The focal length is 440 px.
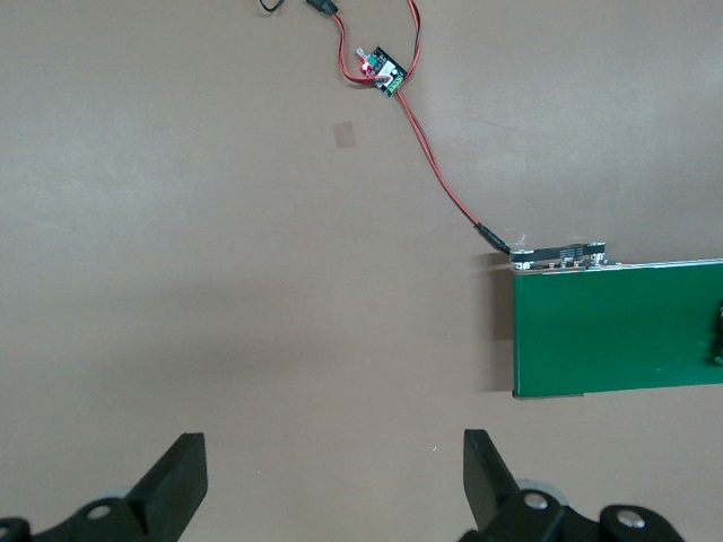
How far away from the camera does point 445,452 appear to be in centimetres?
60.7

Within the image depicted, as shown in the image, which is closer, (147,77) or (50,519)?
(147,77)

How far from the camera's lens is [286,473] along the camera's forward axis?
61.3cm

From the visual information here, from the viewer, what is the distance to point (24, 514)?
0.621 metres

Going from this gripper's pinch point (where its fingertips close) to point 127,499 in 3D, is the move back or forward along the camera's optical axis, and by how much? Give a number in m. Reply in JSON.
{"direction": "back", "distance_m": 0.051}

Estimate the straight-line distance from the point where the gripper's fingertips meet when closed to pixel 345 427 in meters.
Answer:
0.462

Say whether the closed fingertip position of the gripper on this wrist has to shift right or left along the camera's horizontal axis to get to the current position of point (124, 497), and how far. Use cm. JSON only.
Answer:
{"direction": "left", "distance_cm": 5.4}

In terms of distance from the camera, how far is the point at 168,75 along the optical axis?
0.529 metres

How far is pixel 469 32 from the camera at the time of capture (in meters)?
0.519

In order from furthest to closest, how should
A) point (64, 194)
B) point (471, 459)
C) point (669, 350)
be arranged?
point (64, 194) > point (669, 350) > point (471, 459)

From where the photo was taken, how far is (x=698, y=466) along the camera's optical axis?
60.8cm

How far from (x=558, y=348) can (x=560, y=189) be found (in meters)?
0.200

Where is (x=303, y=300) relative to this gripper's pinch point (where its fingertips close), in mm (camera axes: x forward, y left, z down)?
(410, 70, -29)

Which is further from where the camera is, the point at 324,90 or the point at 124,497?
the point at 324,90

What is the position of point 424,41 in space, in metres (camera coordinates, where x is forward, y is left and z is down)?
(0.521, -0.071, -0.281)

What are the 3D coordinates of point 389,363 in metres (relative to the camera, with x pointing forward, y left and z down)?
(0.587, -0.032, 0.117)

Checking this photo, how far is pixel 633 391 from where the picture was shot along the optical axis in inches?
23.31

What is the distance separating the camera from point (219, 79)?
53.0cm

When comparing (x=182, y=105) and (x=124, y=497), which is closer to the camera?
(x=124, y=497)

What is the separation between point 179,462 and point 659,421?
674 mm

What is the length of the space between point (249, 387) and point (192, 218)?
0.237 meters

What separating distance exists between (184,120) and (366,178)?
0.236 m

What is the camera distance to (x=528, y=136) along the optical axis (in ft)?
1.771

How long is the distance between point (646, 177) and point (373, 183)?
1.132 feet

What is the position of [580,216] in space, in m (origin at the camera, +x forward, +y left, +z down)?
(0.556, -0.274, -0.076)

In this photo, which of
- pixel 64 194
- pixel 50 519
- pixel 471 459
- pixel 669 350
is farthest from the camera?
pixel 50 519

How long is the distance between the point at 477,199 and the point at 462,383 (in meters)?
0.245
